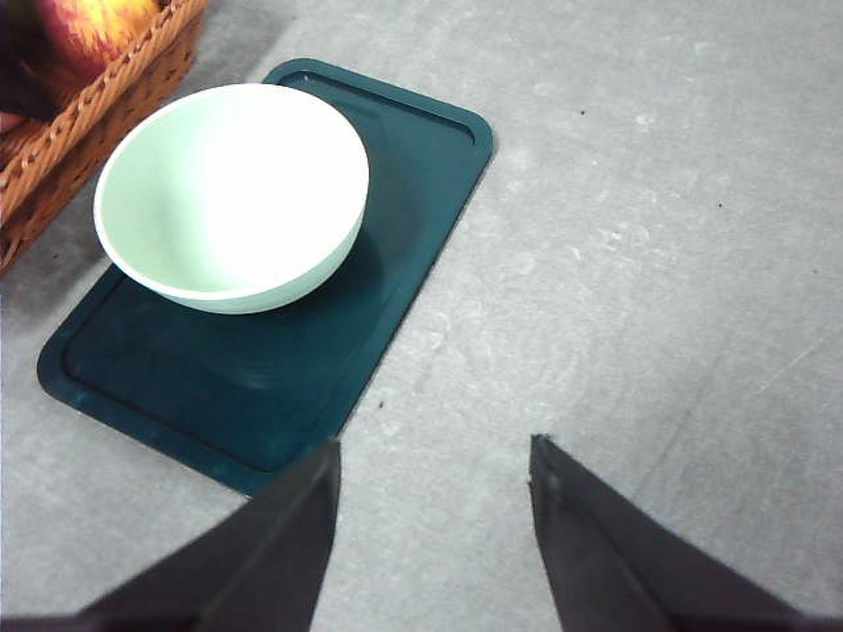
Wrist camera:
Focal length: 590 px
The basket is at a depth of 32.4 centimetres.
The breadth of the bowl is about 12.8 centimetres.
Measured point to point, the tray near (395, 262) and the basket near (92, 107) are 18.3 centimetres apart.
